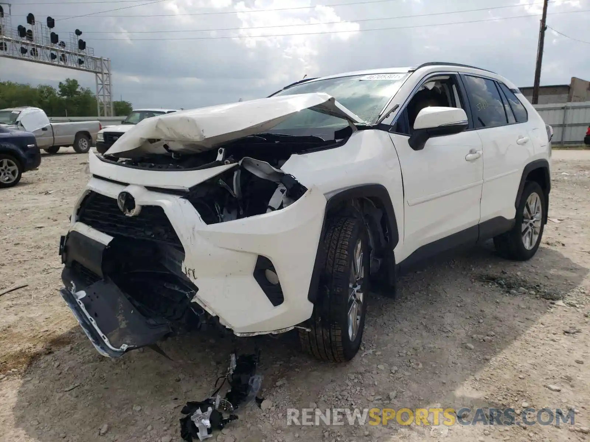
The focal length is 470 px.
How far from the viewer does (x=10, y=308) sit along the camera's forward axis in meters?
3.62

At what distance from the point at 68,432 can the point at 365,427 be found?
1.45m

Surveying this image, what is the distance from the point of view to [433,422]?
2309 mm

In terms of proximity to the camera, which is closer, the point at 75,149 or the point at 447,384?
the point at 447,384

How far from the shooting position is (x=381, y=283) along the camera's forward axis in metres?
3.12

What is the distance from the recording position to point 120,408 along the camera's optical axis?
245 centimetres

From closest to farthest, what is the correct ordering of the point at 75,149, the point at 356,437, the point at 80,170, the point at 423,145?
the point at 356,437 → the point at 423,145 → the point at 80,170 → the point at 75,149

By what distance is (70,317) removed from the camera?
3.48 metres

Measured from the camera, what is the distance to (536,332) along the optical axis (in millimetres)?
3232

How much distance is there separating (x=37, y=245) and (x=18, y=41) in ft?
96.5

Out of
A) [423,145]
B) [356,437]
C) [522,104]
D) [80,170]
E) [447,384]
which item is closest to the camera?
[356,437]

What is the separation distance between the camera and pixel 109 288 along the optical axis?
8.41ft

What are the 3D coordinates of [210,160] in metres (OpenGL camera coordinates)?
(-0.49, 0.35, -2.72)

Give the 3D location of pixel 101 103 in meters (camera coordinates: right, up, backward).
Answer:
(-16.12, 9.84, -38.88)

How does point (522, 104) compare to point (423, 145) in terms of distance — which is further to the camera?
point (522, 104)

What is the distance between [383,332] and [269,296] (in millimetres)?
1236

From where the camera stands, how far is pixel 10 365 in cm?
285

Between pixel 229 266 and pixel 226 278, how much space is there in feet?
0.21

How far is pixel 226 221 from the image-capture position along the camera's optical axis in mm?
2268

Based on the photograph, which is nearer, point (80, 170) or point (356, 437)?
point (356, 437)

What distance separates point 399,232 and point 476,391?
1.03 m

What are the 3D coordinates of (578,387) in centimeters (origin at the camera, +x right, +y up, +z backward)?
(157, -92, -258)

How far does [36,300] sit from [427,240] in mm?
3122
